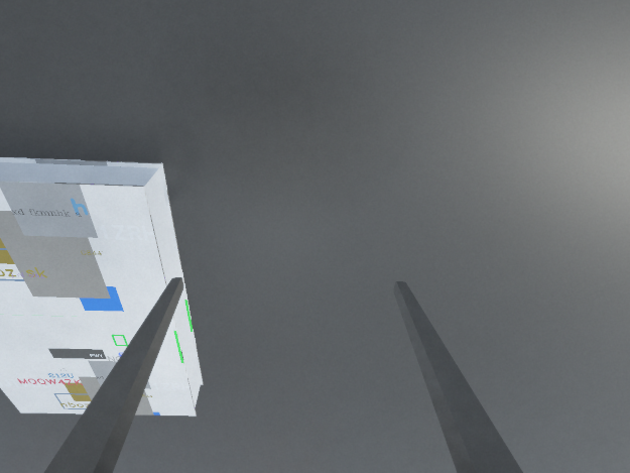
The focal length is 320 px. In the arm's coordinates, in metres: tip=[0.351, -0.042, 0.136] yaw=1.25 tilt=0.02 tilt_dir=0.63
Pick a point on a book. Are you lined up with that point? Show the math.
Book: at (39, 268)
Going straight down, the gripper lands at: (287, 221)
Offset right in the picture ≈ -0.115 m
Offset up in the picture ≈ -0.012 m
Picture right, in the arm's axes = (cos(yaw), sin(yaw)) = (cos(1.25), sin(1.25)) = (0.315, 0.949)
Picture up, in the arm's axes = (-sin(yaw), cos(yaw)) = (-0.949, 0.315)
Move = offset right · picture right + offset up · picture up = -0.115 · (0.315, 0.949) + (-0.012) · (-0.949, 0.315) = (-0.025, -0.113) m
Goal = tip + move = (0.351, -0.042) + (-0.025, -0.113) = (0.326, -0.155) m
Length of the move = √((-0.025)² + (-0.113)²) = 0.116 m
Lined up (within 0.02 m)? 0.116 ≥ 0.02, so no
